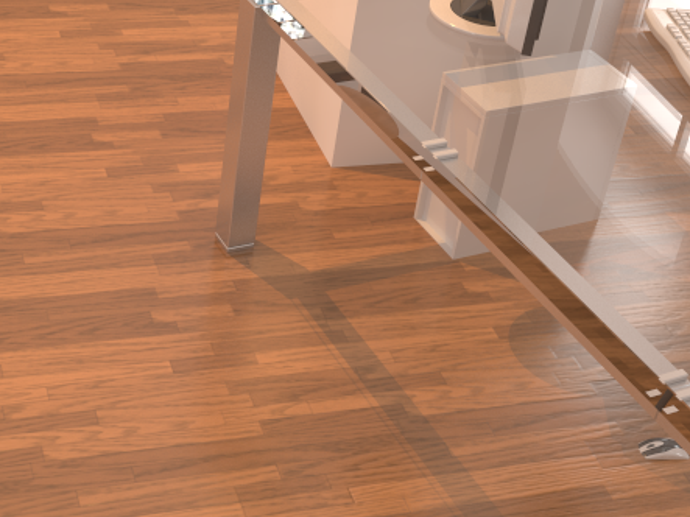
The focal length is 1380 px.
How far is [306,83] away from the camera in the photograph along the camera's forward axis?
4.01 meters

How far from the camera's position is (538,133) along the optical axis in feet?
8.70

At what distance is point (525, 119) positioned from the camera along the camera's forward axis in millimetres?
2691

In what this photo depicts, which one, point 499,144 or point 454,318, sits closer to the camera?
point 499,144

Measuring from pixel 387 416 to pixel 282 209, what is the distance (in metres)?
0.80

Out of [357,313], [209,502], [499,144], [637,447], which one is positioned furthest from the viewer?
[357,313]

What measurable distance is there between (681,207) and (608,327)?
0.42m

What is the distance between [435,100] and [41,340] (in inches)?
42.2

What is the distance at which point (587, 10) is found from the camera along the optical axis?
3.14m

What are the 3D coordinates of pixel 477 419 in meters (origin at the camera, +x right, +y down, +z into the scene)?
(0.29, 0.36, 3.10)

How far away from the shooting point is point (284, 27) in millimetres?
2959

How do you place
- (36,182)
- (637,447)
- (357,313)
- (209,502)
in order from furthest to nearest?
(36,182), (357,313), (637,447), (209,502)

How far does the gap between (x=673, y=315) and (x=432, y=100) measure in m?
0.71

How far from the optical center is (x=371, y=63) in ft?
9.16

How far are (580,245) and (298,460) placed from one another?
87 centimetres

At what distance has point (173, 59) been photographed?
4.24 metres

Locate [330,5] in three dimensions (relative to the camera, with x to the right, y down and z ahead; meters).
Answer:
(-0.03, -0.55, 2.98)

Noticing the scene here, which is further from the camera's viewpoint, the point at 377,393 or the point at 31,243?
the point at 31,243

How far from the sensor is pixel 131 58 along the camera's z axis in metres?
4.21

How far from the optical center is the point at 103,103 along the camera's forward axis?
3972mm

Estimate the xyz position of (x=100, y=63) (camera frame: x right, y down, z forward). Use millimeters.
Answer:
(-747, -597, 4165)

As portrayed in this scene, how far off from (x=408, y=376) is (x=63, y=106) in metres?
1.40

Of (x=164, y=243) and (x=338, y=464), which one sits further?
(x=164, y=243)
